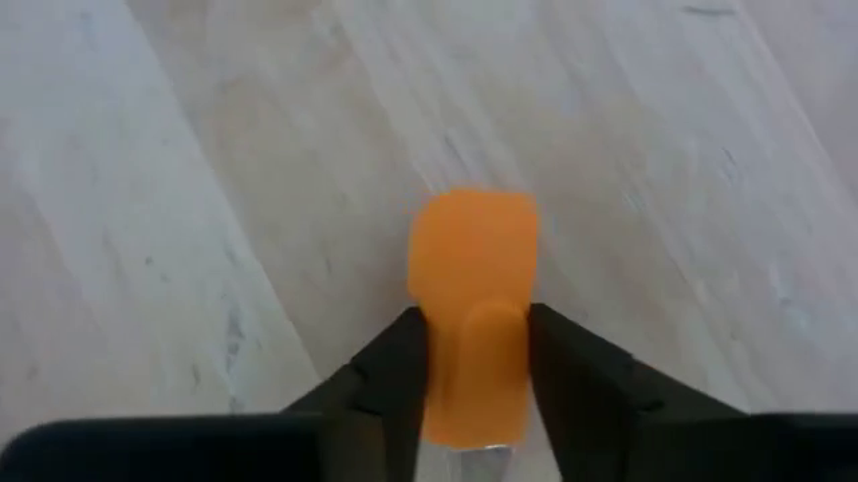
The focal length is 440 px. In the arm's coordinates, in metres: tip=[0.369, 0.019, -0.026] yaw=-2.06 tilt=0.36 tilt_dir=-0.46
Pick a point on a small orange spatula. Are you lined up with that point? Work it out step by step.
Small orange spatula: at (472, 269)
Where the gripper would land: (472, 320)
Gap right in the image ≈ -0.002 m
Gap up in the image ≈ 0.014 m
Image right, in the arm's axes = (cos(yaw), sin(yaw)) = (cos(-2.06), sin(-2.06)) = (-0.470, -0.883)
Image up, in the arm's axes = (-sin(yaw), cos(yaw)) = (0.883, -0.470)
Move = gap right * image right + gap up * image up = -0.002 * (-0.470, -0.883) + 0.014 * (0.883, -0.470) = (0.013, -0.005) m
New position = tip + move = (0.369, 0.019) + (0.013, -0.005) = (0.382, 0.014) m
Distance to move = sqrt(0.013^2 + (-0.005)^2) = 0.014 m
Lined up (within 0.02 m)? 0.014 < 0.02, so yes
